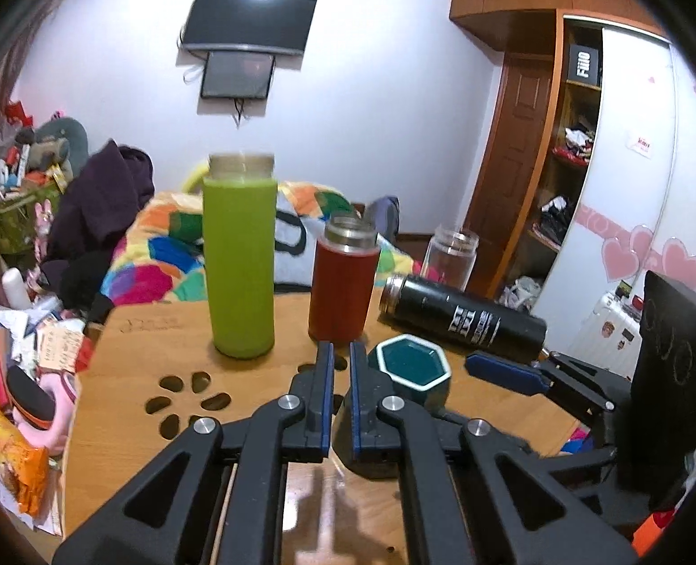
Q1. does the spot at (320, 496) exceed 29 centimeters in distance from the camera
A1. nope

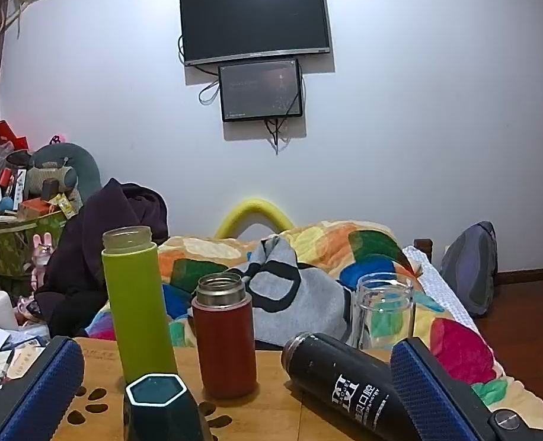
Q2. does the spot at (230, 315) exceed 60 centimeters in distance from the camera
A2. nope

